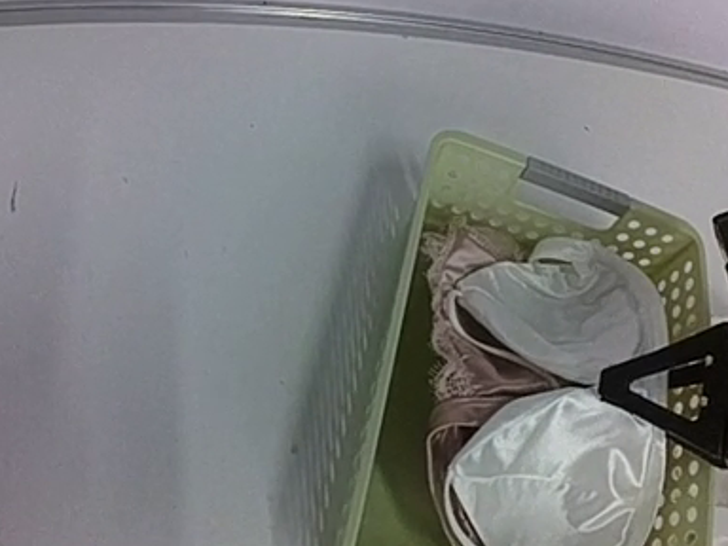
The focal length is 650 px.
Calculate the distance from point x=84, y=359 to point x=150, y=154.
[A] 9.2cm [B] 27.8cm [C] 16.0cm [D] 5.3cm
[C] 16.0cm
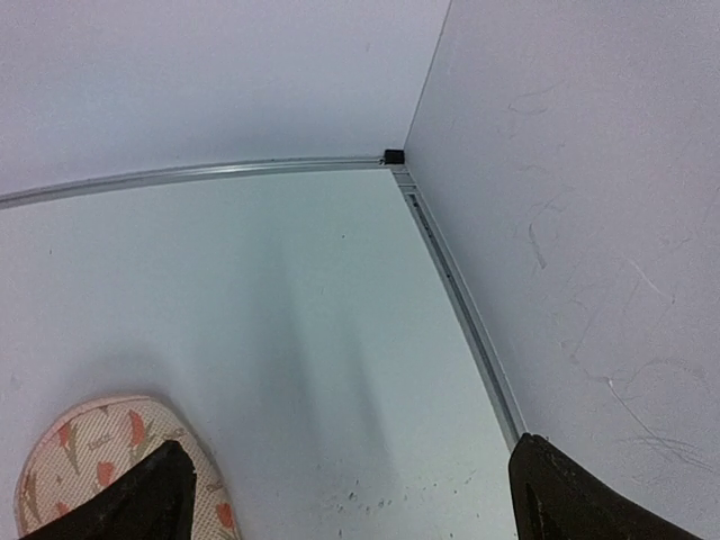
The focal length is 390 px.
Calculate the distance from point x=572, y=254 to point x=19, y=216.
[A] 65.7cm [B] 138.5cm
[A] 65.7cm
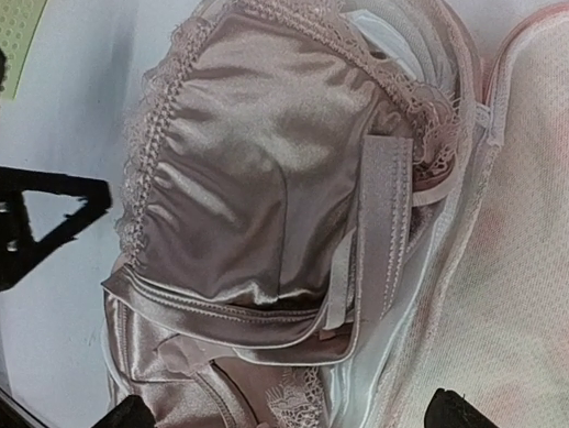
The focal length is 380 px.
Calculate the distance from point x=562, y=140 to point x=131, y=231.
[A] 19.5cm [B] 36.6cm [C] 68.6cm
[A] 19.5cm
